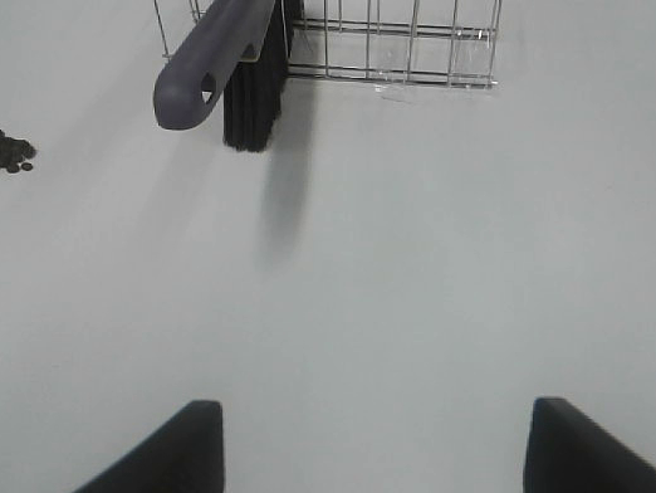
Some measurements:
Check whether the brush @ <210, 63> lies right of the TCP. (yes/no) No
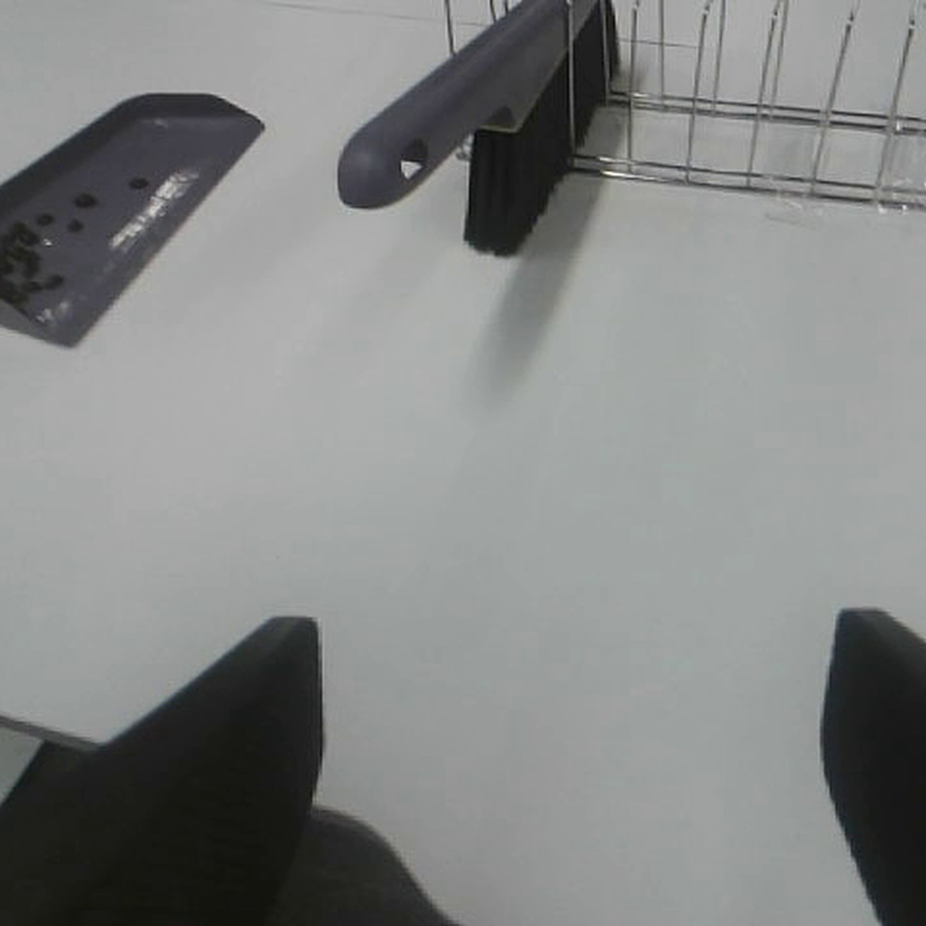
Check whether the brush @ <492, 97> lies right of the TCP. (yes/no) No
